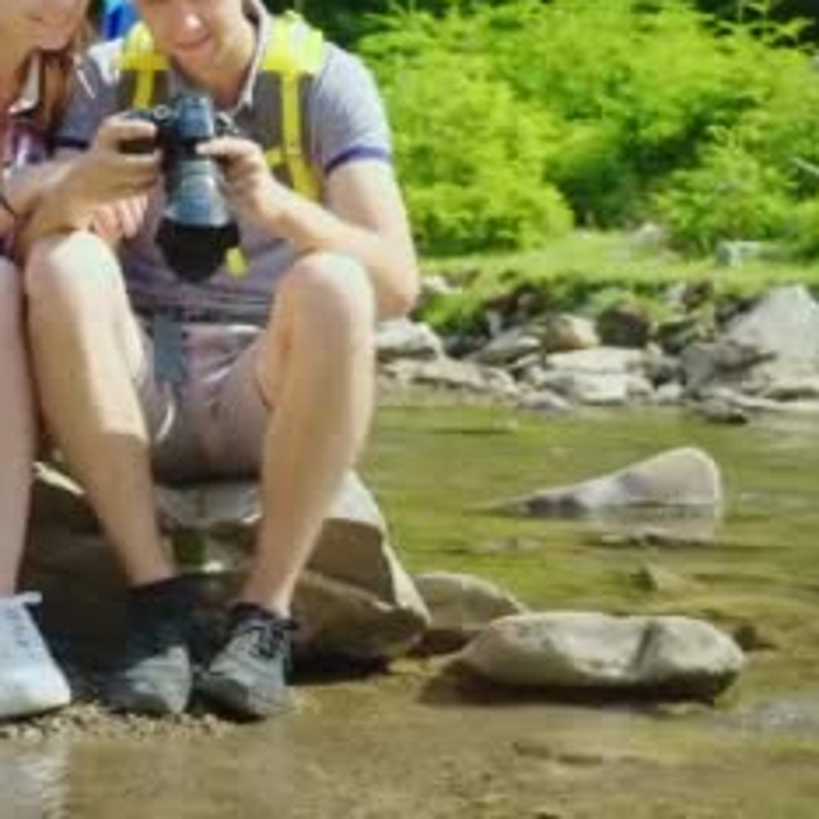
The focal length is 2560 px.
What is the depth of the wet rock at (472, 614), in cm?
398.8
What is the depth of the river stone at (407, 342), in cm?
1008.6
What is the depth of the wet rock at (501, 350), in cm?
1004.3
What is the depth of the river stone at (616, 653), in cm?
358.4
